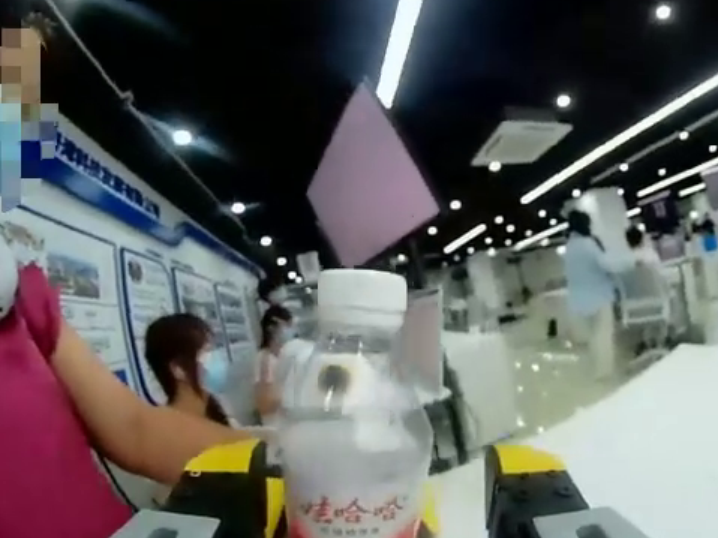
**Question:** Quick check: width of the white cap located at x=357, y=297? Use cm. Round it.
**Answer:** Roughly 2 cm.

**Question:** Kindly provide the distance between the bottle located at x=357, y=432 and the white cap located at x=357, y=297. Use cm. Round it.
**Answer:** About 5 cm.

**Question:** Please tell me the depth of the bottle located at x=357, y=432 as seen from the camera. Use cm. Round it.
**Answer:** Its depth is about 10 cm.

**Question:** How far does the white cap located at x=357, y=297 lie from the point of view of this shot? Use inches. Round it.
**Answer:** It's roughly 5 in from the lens.

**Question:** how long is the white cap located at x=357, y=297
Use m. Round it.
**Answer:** I'd say 0.04 m.

